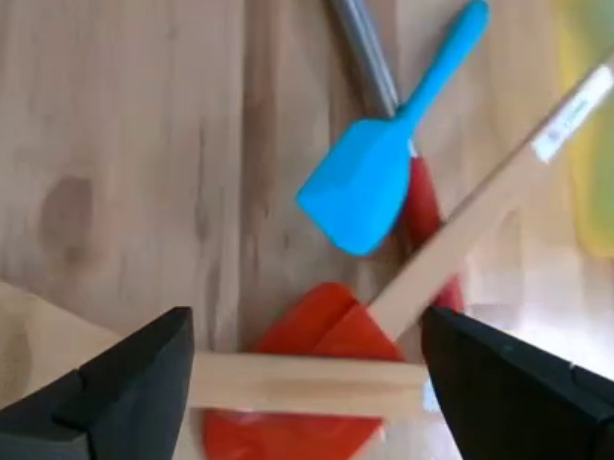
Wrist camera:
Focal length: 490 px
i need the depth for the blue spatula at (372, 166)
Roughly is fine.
Close to 192 mm.

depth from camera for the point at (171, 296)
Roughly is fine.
It's 179 mm away.

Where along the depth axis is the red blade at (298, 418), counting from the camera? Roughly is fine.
It's 181 mm away.

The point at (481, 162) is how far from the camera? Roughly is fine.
282 mm, roughly.

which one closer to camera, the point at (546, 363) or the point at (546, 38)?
The point at (546, 363) sits closer.

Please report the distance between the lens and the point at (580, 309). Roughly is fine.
Roughly 311 mm from the viewpoint.

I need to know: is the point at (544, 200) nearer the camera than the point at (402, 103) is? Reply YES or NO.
NO.

